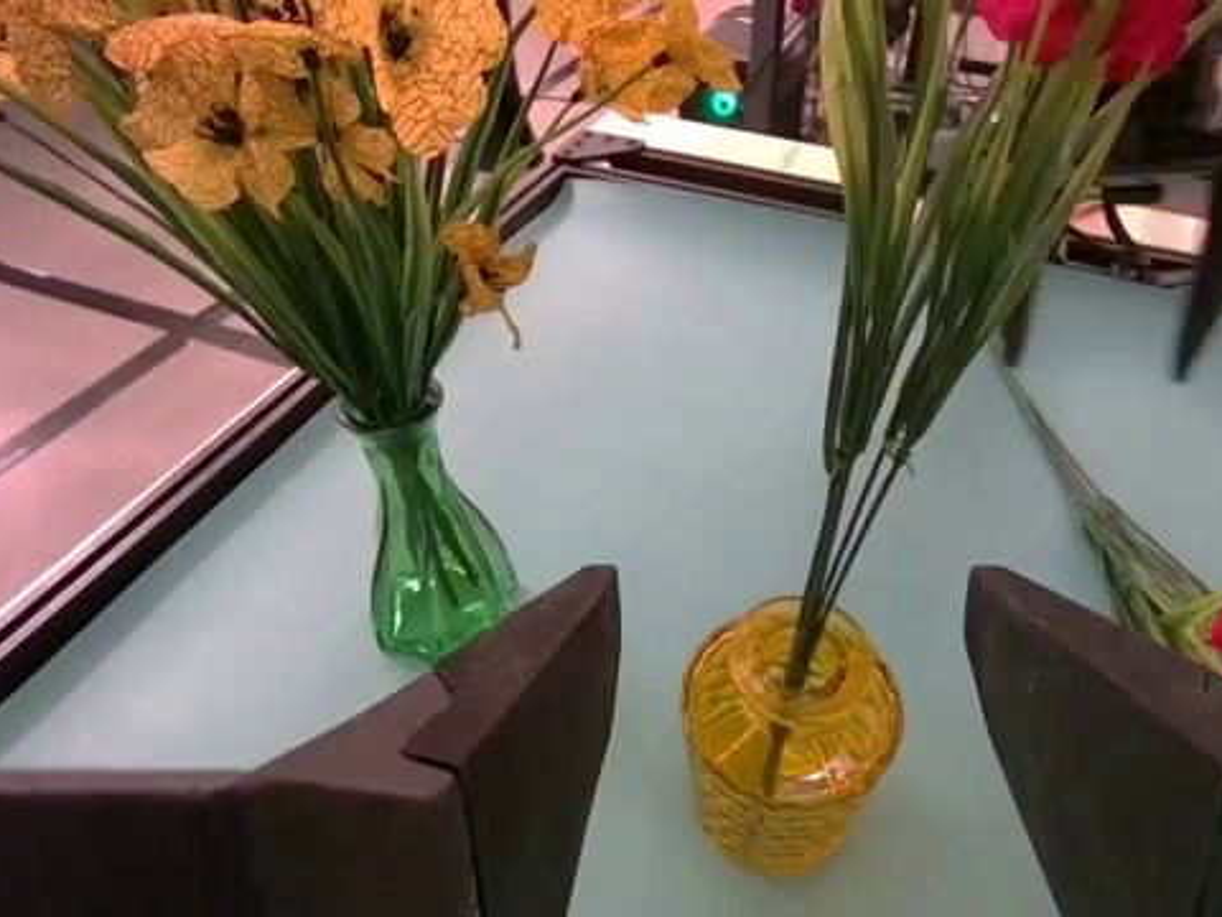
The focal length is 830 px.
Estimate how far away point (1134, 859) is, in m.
0.071
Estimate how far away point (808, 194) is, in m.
0.675
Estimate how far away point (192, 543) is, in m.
0.393
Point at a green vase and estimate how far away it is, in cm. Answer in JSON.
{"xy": [444, 569], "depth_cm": 33.6}
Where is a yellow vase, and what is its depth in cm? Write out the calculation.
Position in the image: (777, 811)
Edges: (685, 673), (872, 786)
Apparent span = √((872 − 685)² + (786 − 673)²) = 218 px
Actual span ≈ 6.8 cm
Distance = focal length × actual span ÷ apparent span = 830 × 6.8 ÷ 218 = 25.9 cm
